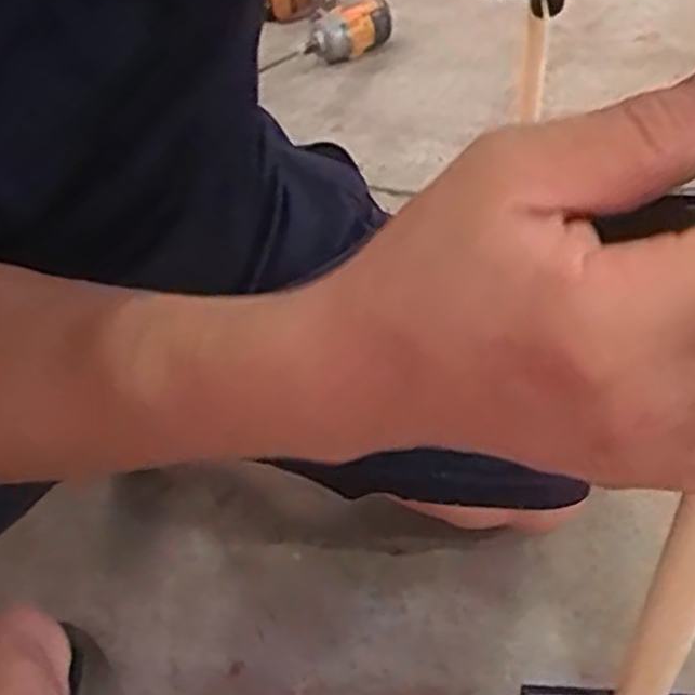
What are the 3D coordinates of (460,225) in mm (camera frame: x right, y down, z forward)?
(27, -27, 198)

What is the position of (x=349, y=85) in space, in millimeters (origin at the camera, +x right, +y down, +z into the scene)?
(5, -377, 1305)

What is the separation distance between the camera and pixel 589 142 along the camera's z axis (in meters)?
0.20

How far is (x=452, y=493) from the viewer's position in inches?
25.29

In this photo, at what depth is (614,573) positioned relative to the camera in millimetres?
719

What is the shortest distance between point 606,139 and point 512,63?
1200mm

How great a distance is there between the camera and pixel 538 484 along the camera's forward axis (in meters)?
0.65

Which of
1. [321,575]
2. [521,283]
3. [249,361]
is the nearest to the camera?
[521,283]

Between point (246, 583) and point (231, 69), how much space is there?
46.5 centimetres

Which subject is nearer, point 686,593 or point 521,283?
point 521,283

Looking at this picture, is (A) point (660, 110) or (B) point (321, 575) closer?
(A) point (660, 110)

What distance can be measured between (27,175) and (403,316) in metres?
0.22

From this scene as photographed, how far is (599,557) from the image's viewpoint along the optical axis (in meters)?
0.73

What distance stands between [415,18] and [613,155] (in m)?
1.28

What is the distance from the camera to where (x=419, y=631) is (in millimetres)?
685

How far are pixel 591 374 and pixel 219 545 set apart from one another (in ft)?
2.04

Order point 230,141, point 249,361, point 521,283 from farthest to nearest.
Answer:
1. point 230,141
2. point 249,361
3. point 521,283

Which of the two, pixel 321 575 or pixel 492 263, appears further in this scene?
pixel 321 575

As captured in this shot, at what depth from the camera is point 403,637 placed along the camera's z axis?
0.68 meters

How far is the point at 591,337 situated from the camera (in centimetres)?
17.6

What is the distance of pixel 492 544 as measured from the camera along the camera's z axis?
28.78 inches

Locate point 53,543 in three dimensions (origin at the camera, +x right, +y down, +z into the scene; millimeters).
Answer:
(-271, 181, 753)

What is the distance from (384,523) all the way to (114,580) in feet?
0.83
